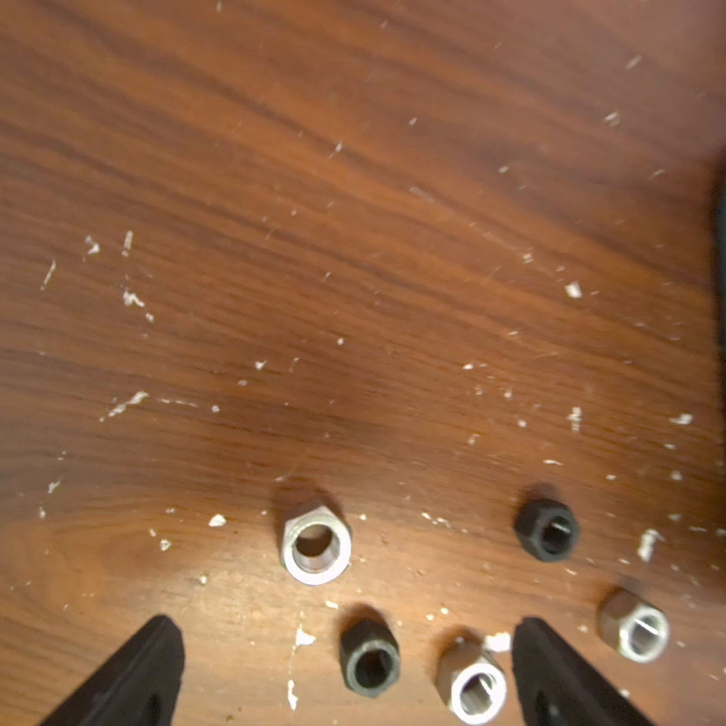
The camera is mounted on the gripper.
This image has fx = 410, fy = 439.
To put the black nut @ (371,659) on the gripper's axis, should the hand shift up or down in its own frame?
Down
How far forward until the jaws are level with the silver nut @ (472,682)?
3.5 cm
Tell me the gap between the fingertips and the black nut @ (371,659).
7.0 cm
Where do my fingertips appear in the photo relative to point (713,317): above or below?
Below
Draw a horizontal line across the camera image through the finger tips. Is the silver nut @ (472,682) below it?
Yes
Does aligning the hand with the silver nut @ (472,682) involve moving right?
Yes
